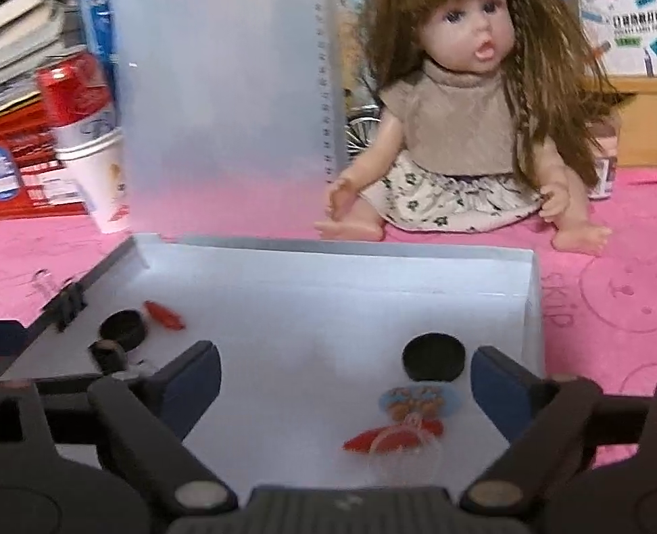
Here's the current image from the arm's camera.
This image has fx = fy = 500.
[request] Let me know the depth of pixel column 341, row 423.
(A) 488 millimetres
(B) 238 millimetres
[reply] (B)
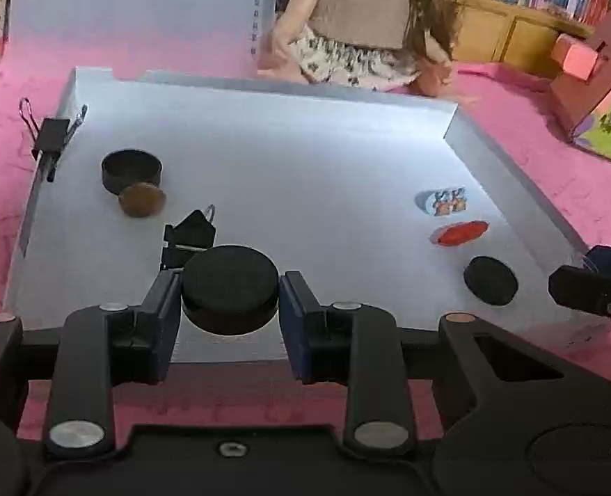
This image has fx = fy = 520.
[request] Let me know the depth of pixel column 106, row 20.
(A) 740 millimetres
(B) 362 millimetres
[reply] (B)
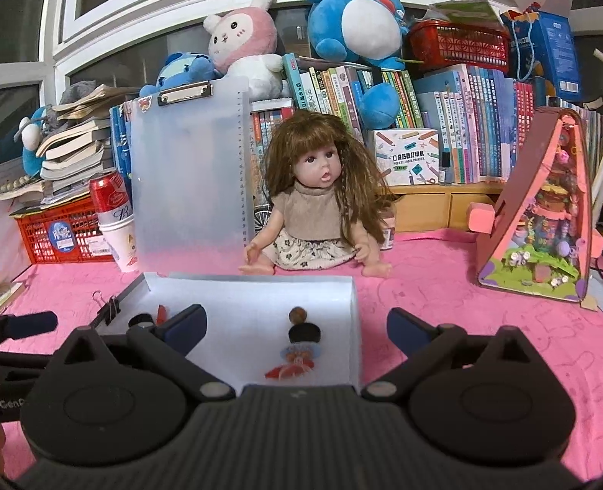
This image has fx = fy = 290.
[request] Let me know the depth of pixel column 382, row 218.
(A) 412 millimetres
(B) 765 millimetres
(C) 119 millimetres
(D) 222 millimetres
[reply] (A)
